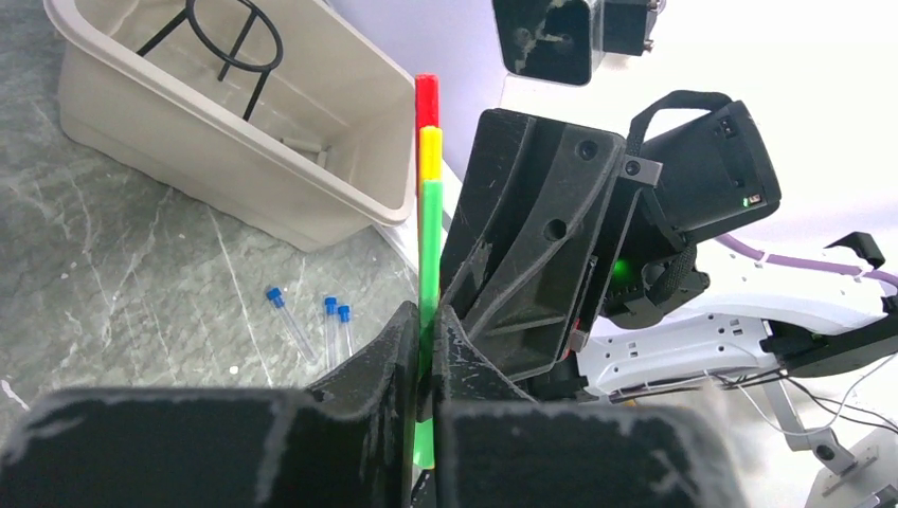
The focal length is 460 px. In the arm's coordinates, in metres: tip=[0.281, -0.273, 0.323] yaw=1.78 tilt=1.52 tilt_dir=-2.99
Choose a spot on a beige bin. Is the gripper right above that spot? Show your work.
Beige bin: at (150, 110)
Where the gripper would land: (138, 450)
Error right in the image ≈ -0.095 m (measured parallel to the ground, though from here the point appears right of the landing spot)
Error up in the image ≈ 0.201 m
Image right, in the arm's axes = (cos(yaw), sin(yaw)) = (cos(1.78), sin(1.78)) = (-0.208, 0.978)
Image up, in the arm's axes = (-sin(yaw), cos(yaw)) = (-0.978, -0.208)
Move = error right × image right + error up × image up = -0.095 × (-0.208, 0.978) + 0.201 × (-0.978, -0.208) = (-0.177, -0.135) m
Goal = tip + move = (0.281, -0.273) + (-0.177, -0.135) = (0.104, -0.408) m
Distance to move = √((-0.177)² + (-0.135)²) = 0.223 m
Lined up (within 0.02 m)? 0.223 ≥ 0.02, so no
